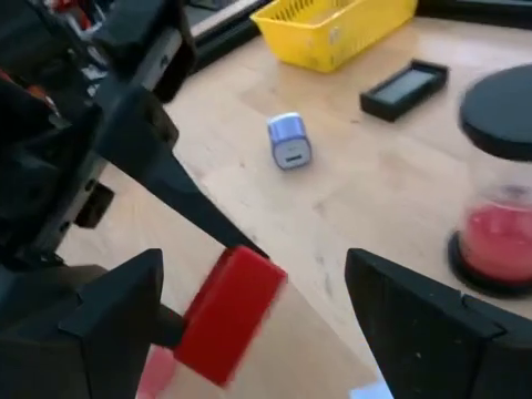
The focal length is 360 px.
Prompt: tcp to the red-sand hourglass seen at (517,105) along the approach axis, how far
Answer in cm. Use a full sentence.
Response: Counting only the direction the gripper points, the red-sand hourglass is ahead of the jaw tips by 3.4 centimeters.

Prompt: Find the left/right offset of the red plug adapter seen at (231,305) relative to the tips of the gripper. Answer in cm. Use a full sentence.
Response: With respect to the gripper tips, the lateral displacement of the red plug adapter seen at (231,305) is 0.7 centimeters to the left.

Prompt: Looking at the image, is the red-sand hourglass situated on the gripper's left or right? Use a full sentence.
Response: Relative to the gripper, the red-sand hourglass is on the right.

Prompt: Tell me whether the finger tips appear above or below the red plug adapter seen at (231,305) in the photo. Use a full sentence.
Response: In the photo, the finger tips are above the red plug adapter seen at (231,305).

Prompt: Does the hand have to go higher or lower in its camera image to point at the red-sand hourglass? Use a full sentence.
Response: Per the wrist feed, pointing the jaws at the red-sand hourglass needs a move up.

